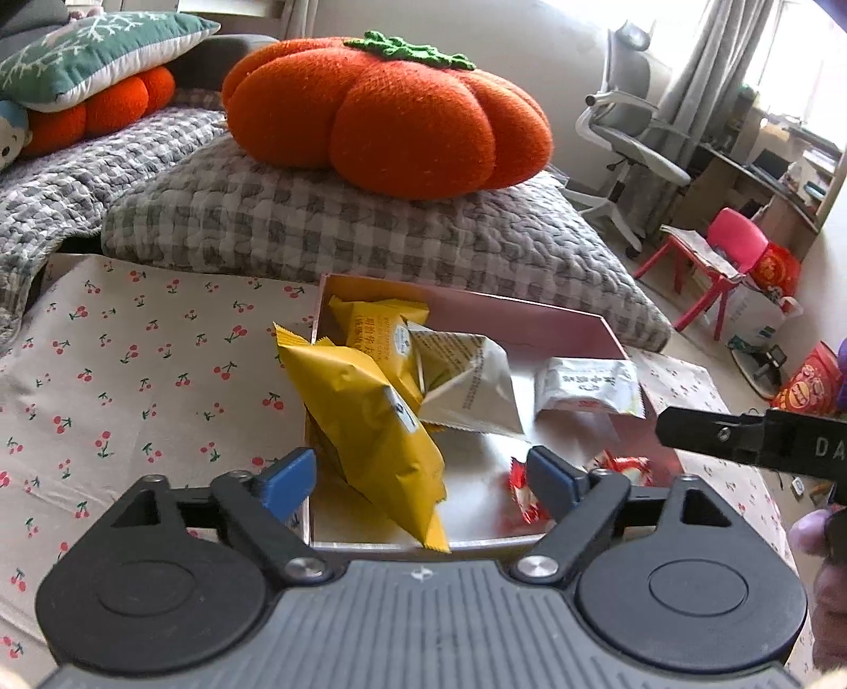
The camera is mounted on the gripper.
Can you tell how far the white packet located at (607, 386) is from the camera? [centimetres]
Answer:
The camera is 27.5 cm from the white packet located at (607, 386).
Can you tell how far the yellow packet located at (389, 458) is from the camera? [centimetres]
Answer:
The camera is 16.8 cm from the yellow packet located at (389, 458).
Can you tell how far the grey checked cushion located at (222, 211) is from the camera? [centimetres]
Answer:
The camera is 28.9 cm from the grey checked cushion located at (222, 211).
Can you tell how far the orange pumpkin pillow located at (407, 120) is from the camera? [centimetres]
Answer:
The camera is 26.5 cm from the orange pumpkin pillow located at (407, 120).
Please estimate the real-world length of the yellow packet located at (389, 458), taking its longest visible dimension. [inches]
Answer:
Looks like 4.3 in.
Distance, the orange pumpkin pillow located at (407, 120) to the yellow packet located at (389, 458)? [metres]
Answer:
The distance is about 0.248 m.
